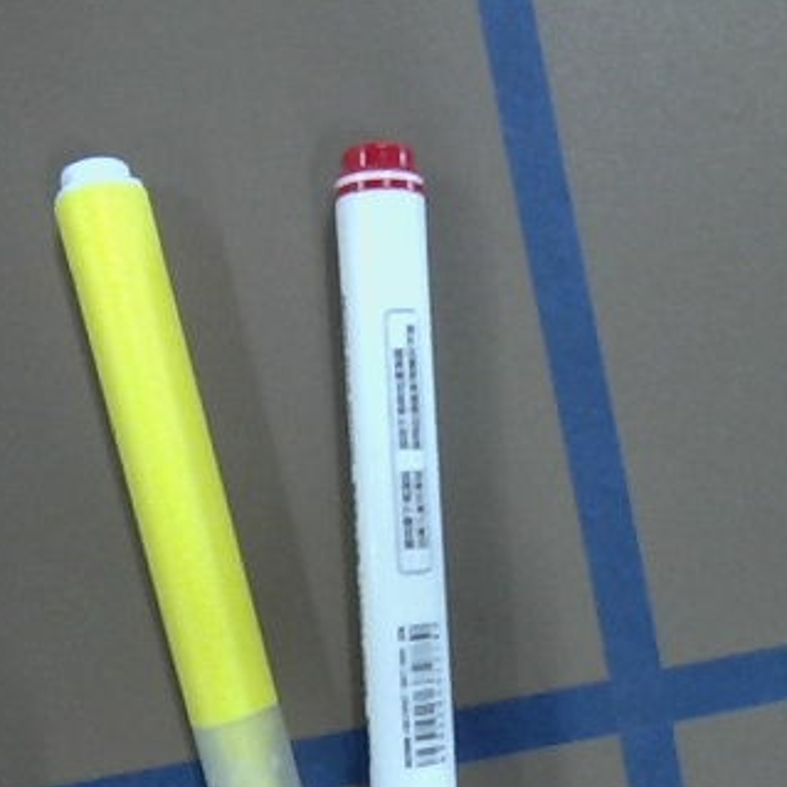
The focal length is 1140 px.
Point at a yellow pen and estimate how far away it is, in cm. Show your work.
Position in the image: (104, 208)
Opposite edges: (147, 550), (233, 528)
Size in the image = √((233 − 147)² + (550 − 528)²) = 89 px
Real size ≈ 1.5 cm
Depth = focal length × real size ÷ size in the image = 1140 × 1.5 ÷ 89 = 19.2 cm
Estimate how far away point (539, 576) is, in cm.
20.9
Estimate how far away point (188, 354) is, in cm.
20.5
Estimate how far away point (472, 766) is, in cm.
20.8
